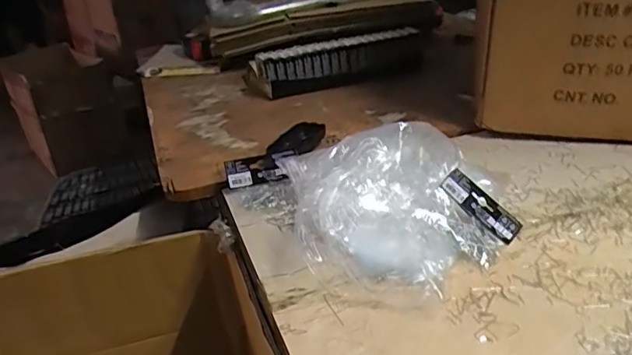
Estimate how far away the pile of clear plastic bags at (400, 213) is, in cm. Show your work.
Edge pixels: (303, 247), (494, 182)
Actual size ≈ 23.1 cm
Size in pixels = √((494 - 303)² + (247 - 182)²) = 202 px
Focal length ≈ 520 px
Depth = focal length · actual size / size in pixels = 520 · 23.1 / 202 = 59.5 cm
